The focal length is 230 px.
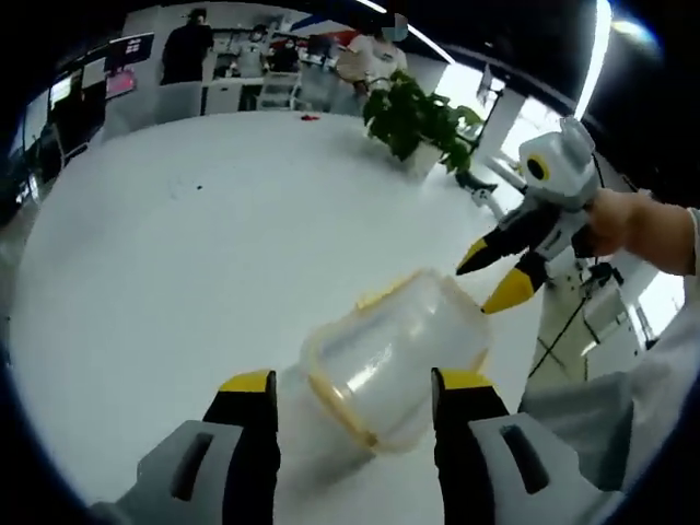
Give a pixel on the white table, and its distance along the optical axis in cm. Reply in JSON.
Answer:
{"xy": [164, 273], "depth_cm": 20.7}

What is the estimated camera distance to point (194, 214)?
0.285 meters

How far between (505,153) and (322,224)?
5531 mm

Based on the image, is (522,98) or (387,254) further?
(522,98)

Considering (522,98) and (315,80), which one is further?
(522,98)

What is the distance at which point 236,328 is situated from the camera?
0.204 metres

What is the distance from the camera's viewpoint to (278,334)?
0.710ft

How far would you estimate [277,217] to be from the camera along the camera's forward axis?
0.336m

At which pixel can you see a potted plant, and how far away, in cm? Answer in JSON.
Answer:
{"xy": [421, 120], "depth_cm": 50.4}

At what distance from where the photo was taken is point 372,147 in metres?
0.743

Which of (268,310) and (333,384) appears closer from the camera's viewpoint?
(333,384)

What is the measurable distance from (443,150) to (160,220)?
0.679 m

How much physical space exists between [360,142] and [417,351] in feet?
2.386

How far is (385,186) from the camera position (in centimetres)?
52.7

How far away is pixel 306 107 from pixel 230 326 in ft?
6.165

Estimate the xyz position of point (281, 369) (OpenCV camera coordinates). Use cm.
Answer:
(-6.9, 9.9, 19.3)

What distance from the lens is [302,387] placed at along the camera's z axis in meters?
0.187

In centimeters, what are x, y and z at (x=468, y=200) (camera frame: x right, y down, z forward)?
(36.9, -20.3, 67.7)

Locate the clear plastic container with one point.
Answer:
(394, 356)

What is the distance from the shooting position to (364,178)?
525 millimetres
